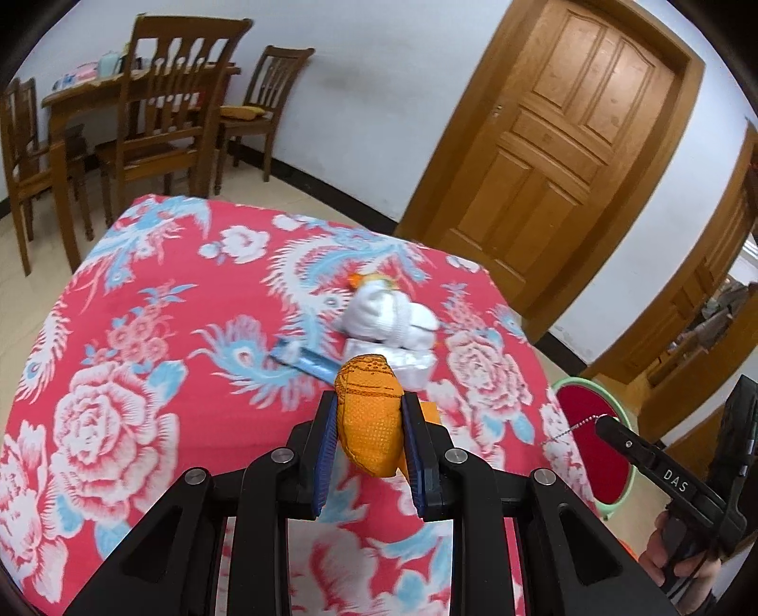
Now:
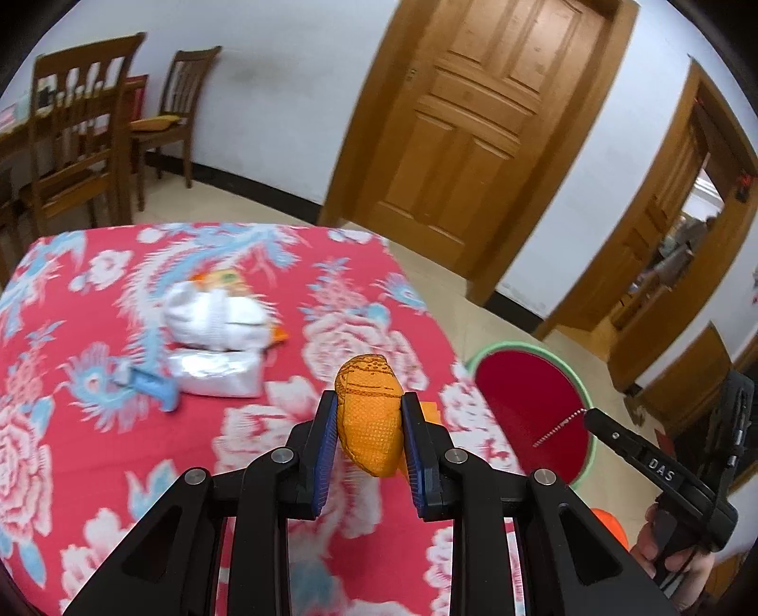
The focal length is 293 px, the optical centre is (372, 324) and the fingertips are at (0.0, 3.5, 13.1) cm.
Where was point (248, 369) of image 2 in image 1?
[427, 367]
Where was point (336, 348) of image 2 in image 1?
[470, 361]
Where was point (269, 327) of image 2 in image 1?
[434, 334]
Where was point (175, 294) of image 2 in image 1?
[373, 290]
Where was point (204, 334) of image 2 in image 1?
[389, 330]
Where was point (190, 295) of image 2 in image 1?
[380, 293]
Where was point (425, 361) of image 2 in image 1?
[529, 382]
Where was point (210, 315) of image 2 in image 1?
[396, 314]
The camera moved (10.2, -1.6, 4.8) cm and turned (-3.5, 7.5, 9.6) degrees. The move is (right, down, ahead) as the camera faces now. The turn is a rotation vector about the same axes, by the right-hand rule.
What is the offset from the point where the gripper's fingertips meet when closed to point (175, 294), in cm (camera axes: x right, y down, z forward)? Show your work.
In image 1: (373, 290)
Lens distortion: too large to triangulate
Estimated depth: about 16.7 cm
Right of the camera: about -13.4 cm
Down from the camera: about -2.0 cm
From the fingertips = (right, down, depth) - fingertips = (-13.4, -2.0, 16.7) - (0.0, 3.5, 13.1) = (-13.4, -5.5, 3.6) cm
Is that point where the fingertips would close? no
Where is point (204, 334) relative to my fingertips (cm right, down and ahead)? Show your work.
In image 1: (389, 330)
Lens distortion: too large to triangulate
Estimated depth: about 18.3 cm
Right of the camera: about -11.9 cm
Down from the camera: about 0.7 cm
From the fingertips = (right, down, depth) - fingertips = (-11.9, 0.7, 18.3) - (0.0, 3.5, 13.1) = (-11.9, -2.8, 5.2) cm
Is that point where the fingertips would close? no
